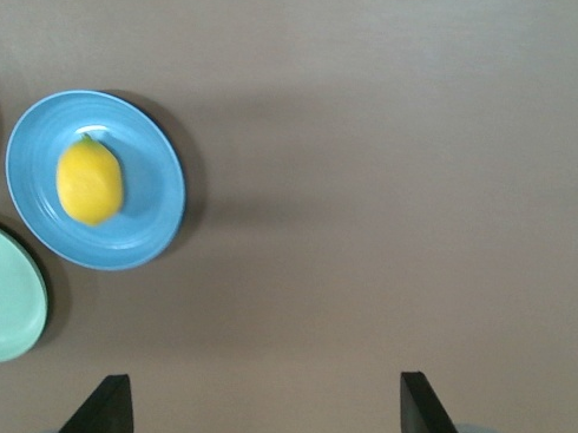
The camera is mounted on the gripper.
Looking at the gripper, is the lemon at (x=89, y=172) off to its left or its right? left
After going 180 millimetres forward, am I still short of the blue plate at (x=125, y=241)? Yes.
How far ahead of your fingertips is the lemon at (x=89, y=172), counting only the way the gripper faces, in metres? 0.307
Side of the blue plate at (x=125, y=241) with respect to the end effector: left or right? left
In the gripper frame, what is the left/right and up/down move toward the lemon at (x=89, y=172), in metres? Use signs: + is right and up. (-0.197, 0.066)
